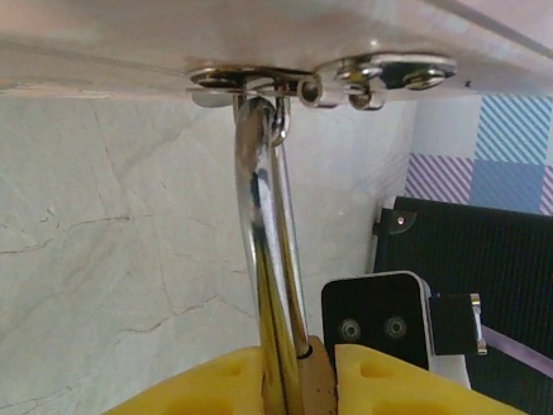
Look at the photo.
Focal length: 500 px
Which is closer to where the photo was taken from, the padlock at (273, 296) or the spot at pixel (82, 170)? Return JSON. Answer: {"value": "padlock at (273, 296)"}
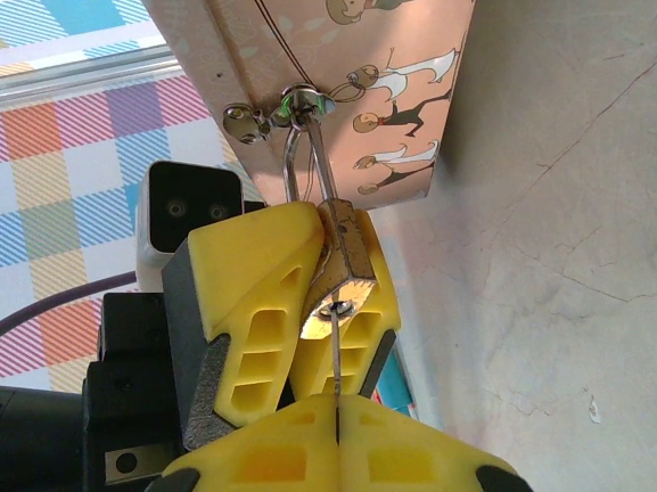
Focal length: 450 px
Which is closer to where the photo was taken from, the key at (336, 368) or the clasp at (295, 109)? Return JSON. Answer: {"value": "key"}
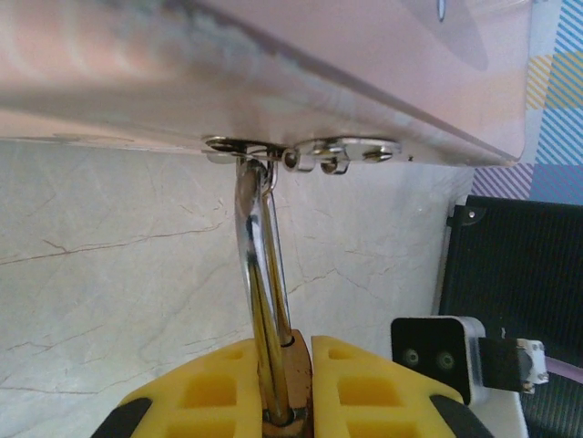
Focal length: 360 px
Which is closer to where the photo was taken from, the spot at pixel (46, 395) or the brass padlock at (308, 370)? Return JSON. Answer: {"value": "brass padlock at (308, 370)"}
